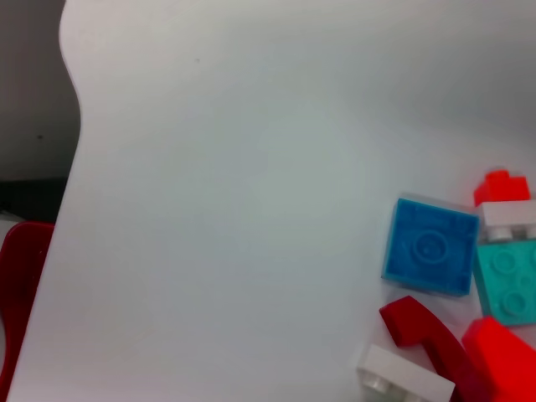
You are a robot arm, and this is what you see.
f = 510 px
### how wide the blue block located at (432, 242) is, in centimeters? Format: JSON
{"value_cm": 3.2}

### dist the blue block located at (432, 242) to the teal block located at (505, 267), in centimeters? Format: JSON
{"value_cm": 2.9}

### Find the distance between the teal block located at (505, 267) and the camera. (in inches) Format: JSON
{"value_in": 7.7}

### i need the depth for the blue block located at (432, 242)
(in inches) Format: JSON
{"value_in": 7.8}

